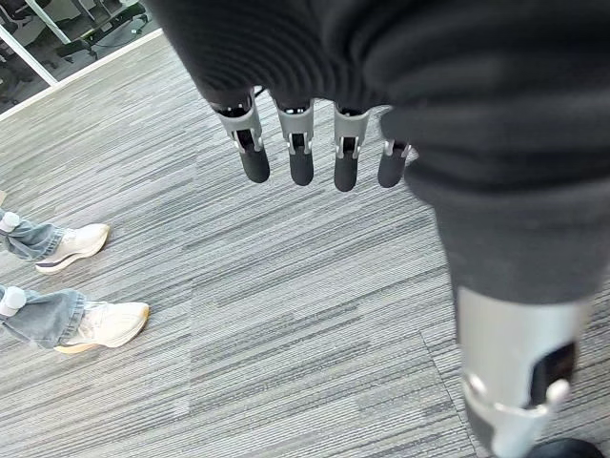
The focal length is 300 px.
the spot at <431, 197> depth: 63 mm
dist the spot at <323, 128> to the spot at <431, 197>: 779 mm
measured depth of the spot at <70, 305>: 603 mm
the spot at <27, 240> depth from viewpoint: 740 mm
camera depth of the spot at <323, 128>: 782 mm
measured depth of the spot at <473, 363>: 73 mm
